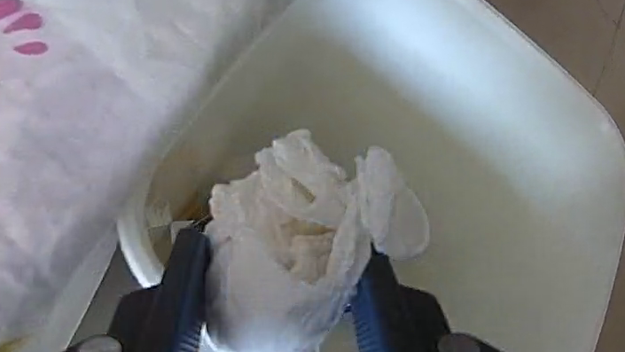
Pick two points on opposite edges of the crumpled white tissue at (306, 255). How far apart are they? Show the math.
Physical size ≈ 3.6 cm
Edges: (235, 179), (350, 301)
Apparent size = √((350 - 235)² + (301 - 179)²) = 168 px
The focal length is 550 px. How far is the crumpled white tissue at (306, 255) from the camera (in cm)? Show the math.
Depth = focal length × physical size / apparent size = 550 × 3.6 / 168 = 11.8 cm
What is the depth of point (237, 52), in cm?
17.2
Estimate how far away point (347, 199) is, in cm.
11.4
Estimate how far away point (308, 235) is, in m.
0.11
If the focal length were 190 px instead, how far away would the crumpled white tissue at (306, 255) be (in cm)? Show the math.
Depth = focal length × physical size / apparent size = 190 × 3.6 / 168 = 4.1 cm
